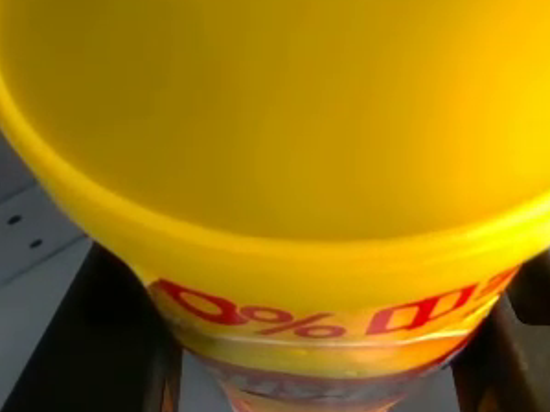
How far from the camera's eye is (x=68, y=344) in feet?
0.250

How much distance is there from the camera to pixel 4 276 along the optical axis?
271 mm

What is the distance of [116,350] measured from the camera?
0.075 m

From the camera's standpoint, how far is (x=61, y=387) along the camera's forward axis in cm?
7.1

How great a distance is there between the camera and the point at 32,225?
265 mm

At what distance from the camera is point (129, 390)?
70mm
